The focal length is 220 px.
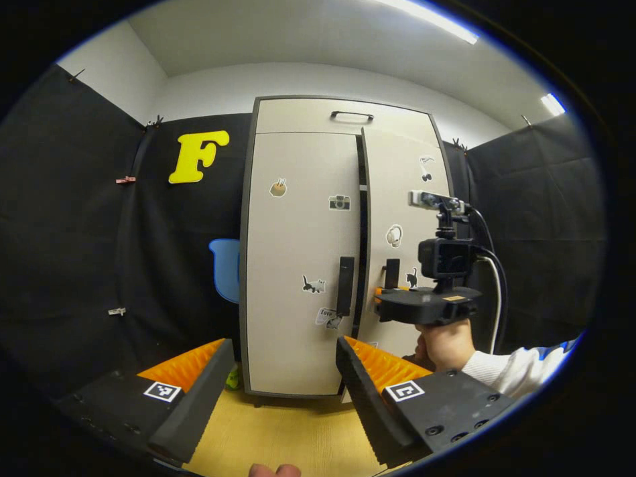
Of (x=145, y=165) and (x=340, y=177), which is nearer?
(x=340, y=177)

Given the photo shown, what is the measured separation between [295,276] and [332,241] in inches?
4.68

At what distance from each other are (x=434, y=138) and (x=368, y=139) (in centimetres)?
25.0

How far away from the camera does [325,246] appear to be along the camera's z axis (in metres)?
0.48

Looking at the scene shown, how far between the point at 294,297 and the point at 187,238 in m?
0.63

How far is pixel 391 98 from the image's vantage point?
4.031ft

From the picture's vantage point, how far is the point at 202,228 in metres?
0.83

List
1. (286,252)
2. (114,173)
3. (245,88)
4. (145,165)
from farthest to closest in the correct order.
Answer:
(245,88)
(145,165)
(114,173)
(286,252)

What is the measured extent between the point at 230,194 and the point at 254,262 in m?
0.53

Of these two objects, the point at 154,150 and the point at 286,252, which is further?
the point at 154,150

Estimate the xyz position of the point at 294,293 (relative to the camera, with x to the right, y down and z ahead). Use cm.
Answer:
(-5.1, 14.0, 47.0)

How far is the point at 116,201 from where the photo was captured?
64.0cm

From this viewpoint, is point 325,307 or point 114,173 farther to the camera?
point 114,173

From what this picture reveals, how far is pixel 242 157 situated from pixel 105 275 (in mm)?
875

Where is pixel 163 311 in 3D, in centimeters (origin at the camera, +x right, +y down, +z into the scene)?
(-71.7, 39.5, 78.2)

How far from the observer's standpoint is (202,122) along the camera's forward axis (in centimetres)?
83.9

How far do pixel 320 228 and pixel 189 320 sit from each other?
815mm

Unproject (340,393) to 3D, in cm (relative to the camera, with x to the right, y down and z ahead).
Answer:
(8.9, 53.0, 49.6)

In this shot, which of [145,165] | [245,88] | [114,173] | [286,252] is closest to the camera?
[286,252]

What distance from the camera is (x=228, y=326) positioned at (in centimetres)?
84.4

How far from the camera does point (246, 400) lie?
53.4 centimetres

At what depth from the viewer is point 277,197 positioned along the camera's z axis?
1.551ft

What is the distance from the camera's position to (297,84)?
109.8 centimetres
